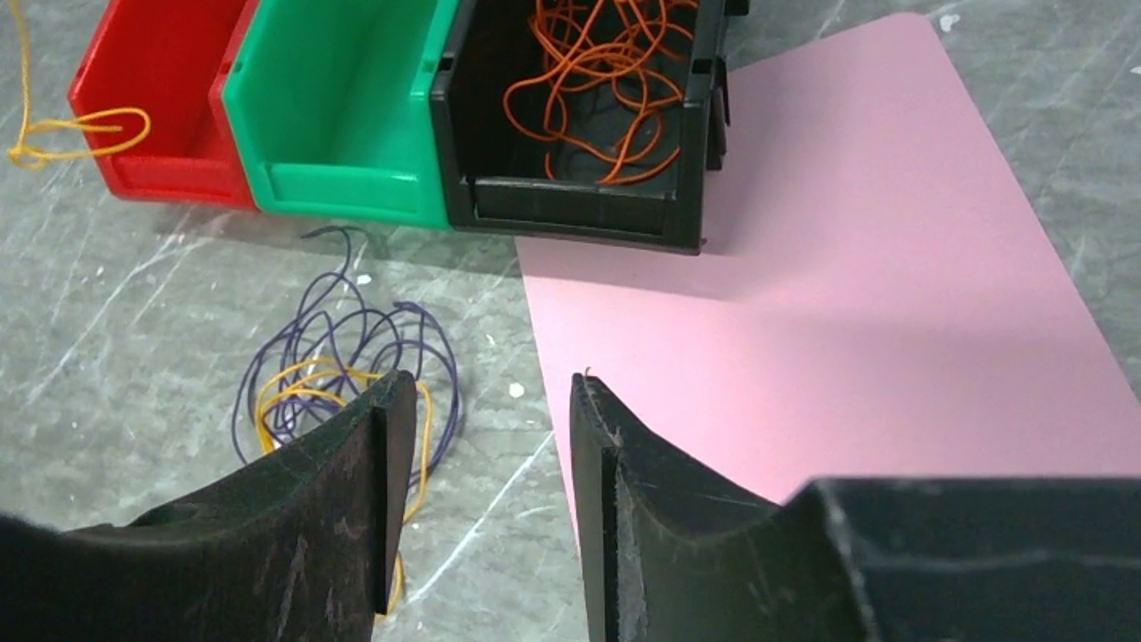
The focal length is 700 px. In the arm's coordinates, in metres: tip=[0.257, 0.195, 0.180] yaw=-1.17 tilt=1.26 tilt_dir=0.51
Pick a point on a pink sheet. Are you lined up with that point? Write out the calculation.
Pink sheet: at (871, 343)
Going straight down, the gripper lands at: (635, 483)
Offset right in the picture ≈ 0.102 m
Offset up in the picture ≈ 0.052 m
Picture right, in the arm's axes = (cos(yaw), sin(yaw)) = (cos(-1.17), sin(-1.17)) = (0.390, -0.921)
Picture up, in the arm's axes = (-sin(yaw), cos(yaw)) = (0.921, 0.390)
Move = offset right × picture right + offset up × picture up = 0.102 × (0.390, -0.921) + 0.052 × (0.921, 0.390) = (0.088, -0.074) m
Target = tip + move = (0.257, 0.195) + (0.088, -0.074) = (0.345, 0.121) m
Length of the move = √(0.088² + (-0.074)²) = 0.115 m
Lined up (within 0.02 m)? 0.115 ≥ 0.02, so no
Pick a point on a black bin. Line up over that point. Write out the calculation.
Black bin: at (503, 196)
Going straight down, the gripper lands at: (635, 483)
Offset right in the picture ≈ -0.045 m
Offset up in the picture ≈ 0.125 m
Picture right, in the arm's axes = (cos(yaw), sin(yaw)) = (cos(-1.17), sin(-1.17)) = (0.390, -0.921)
Picture up, in the arm's axes = (-sin(yaw), cos(yaw)) = (0.921, 0.390)
Move = offset right × picture right + offset up × picture up = -0.045 × (0.390, -0.921) + 0.125 × (0.921, 0.390) = (0.098, 0.090) m
Target = tip + move = (0.257, 0.195) + (0.098, 0.090) = (0.355, 0.285) m
Length of the move = √(0.098² + 0.090²) = 0.133 m
Lined up to begin with (within 0.02 m)? 0.133 ≥ 0.02, so no
